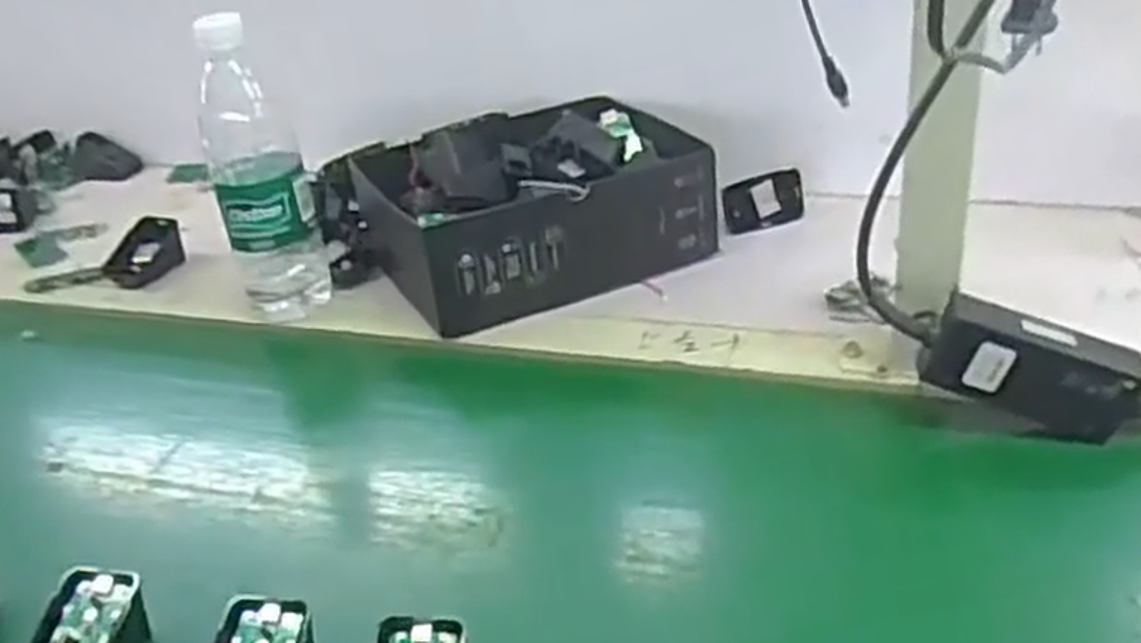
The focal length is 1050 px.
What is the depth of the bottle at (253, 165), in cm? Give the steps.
Edge pixels: (210, 14), (299, 319)
True size: about 23.5 cm
Apparent size = sqrt((299 - 210)^2 + (319 - 14)^2) = 318 px
Depth = focal length * true size / apparent size = 1050 * 23.5 / 318 = 77.6 cm
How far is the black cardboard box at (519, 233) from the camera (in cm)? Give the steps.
Edge pixels: (373, 255), (715, 169)
True size: about 28.3 cm
Apparent size = sqrt((715 - 373)^2 + (255 - 169)^2) = 353 px
Depth = focal length * true size / apparent size = 1050 * 28.3 / 353 = 84.2 cm
